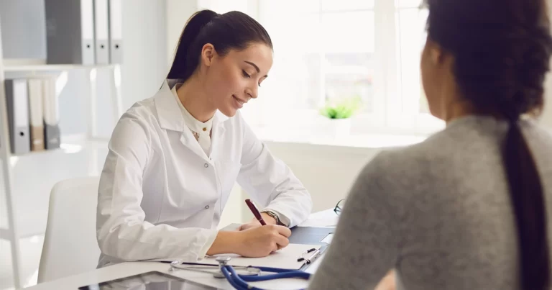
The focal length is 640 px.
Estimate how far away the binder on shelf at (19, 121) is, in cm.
246.1
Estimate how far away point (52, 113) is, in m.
2.594
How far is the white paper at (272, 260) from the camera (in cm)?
141.3
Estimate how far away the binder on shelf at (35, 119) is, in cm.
254.5
